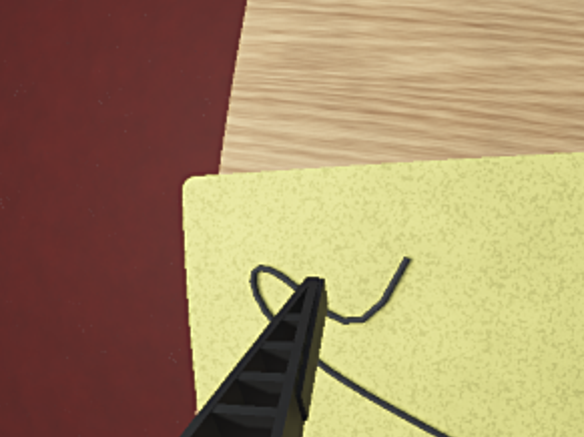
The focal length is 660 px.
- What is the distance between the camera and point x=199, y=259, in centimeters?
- 42.3 centimeters
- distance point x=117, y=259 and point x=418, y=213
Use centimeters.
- 91.3 centimeters
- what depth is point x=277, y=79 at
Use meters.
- 0.407 meters
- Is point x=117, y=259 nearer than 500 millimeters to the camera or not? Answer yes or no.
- no
